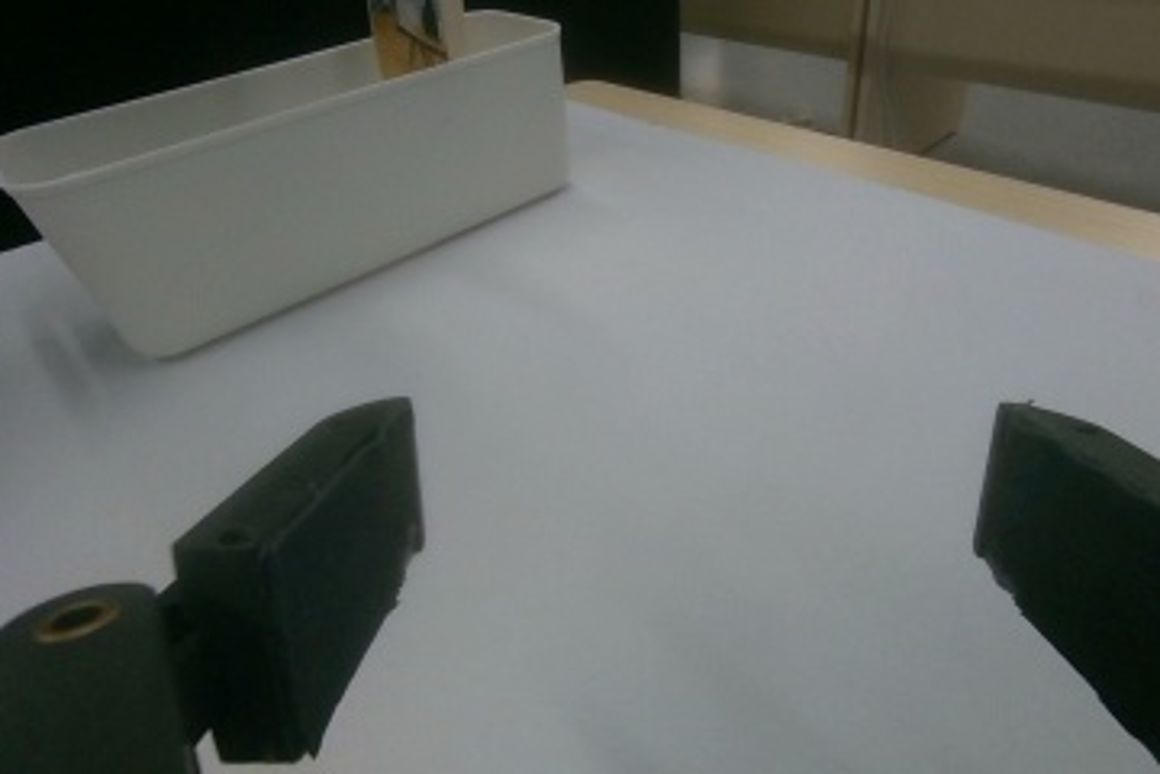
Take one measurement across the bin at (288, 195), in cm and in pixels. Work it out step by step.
True size: about 26.0 cm
Edge pixels: (63, 256), (563, 67)
Apparent size = sqrt((563 - 63)^2 + (256 - 67)^2) = 535 px
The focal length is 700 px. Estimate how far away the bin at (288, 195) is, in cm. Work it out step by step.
Depth = focal length * true size / apparent size = 700 * 26.0 / 535 = 34.0 cm
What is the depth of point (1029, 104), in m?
2.081
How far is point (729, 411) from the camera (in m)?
0.279
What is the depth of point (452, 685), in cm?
20.1
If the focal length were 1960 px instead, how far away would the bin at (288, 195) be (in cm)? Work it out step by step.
Depth = focal length * true size / apparent size = 1960 * 26.0 / 535 = 95.3 cm
